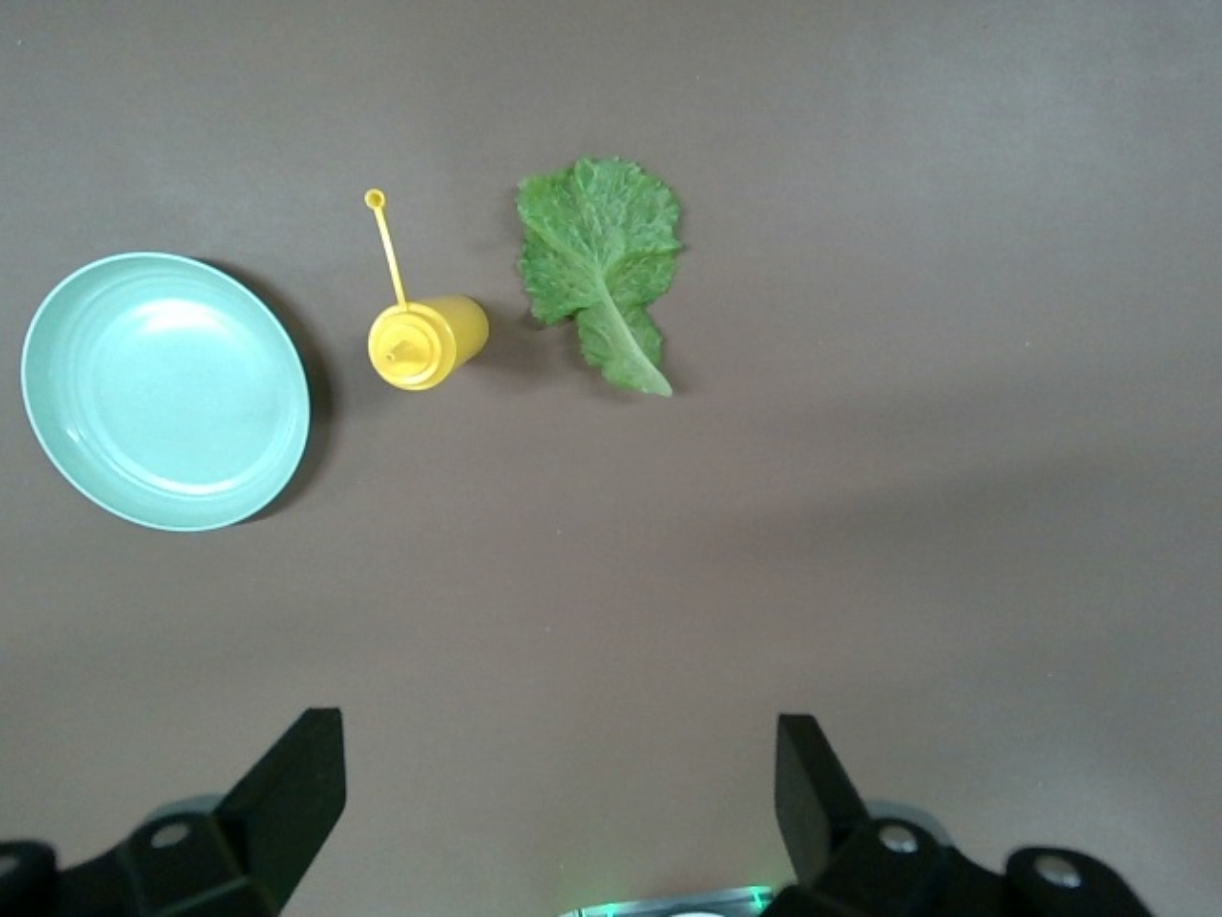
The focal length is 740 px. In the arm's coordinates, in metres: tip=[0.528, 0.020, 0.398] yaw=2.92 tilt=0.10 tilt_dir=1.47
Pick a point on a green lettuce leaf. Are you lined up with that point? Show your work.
Green lettuce leaf: at (602, 264)
Going straight down, the gripper lands at: (589, 429)
Error right in the image ≈ 0.011 m
Error up in the image ≈ 0.117 m
Image right, in the arm's axes = (cos(yaw), sin(yaw)) = (cos(2.92), sin(2.92)) = (-0.976, 0.220)
Image up, in the arm's axes = (-sin(yaw), cos(yaw)) = (-0.220, -0.976)
Move = error right · image right + error up · image up = 0.011 · (-0.976, 0.220) + 0.117 · (-0.220, -0.976) = (-0.036, -0.112) m
Goal = tip + move = (0.528, 0.020) + (-0.036, -0.112) = (0.492, -0.092) m
Length of the move = √((-0.036)² + (-0.112)²) = 0.118 m
Lined up (within 0.02 m)? 0.118 ≥ 0.02, so no
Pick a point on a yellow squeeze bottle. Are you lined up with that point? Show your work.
Yellow squeeze bottle: at (424, 342)
Going straight down, the gripper lands at: (589, 429)
Error right in the image ≈ -0.083 m
Error up in the image ≈ 0.074 m
Image right, in the arm's axes = (cos(yaw), sin(yaw)) = (cos(2.92), sin(2.92)) = (-0.976, 0.220)
Image up, in the arm's axes = (-sin(yaw), cos(yaw)) = (-0.220, -0.976)
Move = error right · image right + error up · image up = -0.083 · (-0.976, 0.220) + 0.074 · (-0.220, -0.976) = (0.065, -0.090) m
Goal = tip + move = (0.528, 0.020) + (0.065, -0.090) = (0.593, -0.070) m
Length of the move = √(0.065² + (-0.090)²) = 0.111 m
Lined up (within 0.02 m)? 0.111 ≥ 0.02, so no
